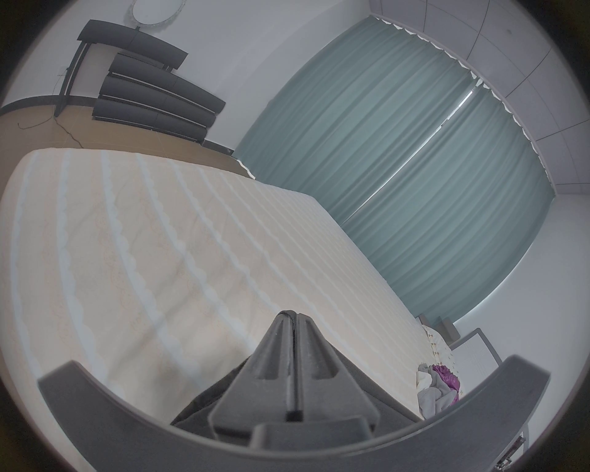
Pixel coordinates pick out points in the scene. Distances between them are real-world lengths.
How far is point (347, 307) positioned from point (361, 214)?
118.5 cm

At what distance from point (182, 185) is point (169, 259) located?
7.52 inches

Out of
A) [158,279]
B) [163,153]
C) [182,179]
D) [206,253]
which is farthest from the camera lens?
[163,153]

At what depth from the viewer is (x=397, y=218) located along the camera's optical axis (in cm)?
129.0

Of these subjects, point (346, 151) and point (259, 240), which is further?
point (346, 151)

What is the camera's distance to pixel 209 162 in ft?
4.946

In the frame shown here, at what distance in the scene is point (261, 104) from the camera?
5.638ft

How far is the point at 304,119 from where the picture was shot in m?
1.533

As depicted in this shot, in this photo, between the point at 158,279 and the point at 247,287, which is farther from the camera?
the point at 247,287

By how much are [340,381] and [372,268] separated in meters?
1.140

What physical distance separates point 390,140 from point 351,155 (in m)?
0.405

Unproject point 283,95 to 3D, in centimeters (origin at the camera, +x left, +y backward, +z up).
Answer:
(14.5, -160.1, 178.3)

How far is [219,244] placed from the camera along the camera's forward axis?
26.2 cm

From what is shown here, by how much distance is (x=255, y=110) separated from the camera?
173.8 centimetres

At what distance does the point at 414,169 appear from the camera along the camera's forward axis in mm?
1158

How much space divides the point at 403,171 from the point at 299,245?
4.443 ft

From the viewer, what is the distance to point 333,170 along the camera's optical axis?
1.480 meters

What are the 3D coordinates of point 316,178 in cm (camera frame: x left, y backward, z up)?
(-21.8, -156.6, 59.0)

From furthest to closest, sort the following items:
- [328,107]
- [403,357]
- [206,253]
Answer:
[328,107], [403,357], [206,253]

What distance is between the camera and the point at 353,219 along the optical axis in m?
1.462

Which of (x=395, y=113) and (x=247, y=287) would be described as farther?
(x=395, y=113)

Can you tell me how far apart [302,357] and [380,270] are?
5.267ft

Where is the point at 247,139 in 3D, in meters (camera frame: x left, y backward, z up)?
(0.646, -1.922, 1.328)
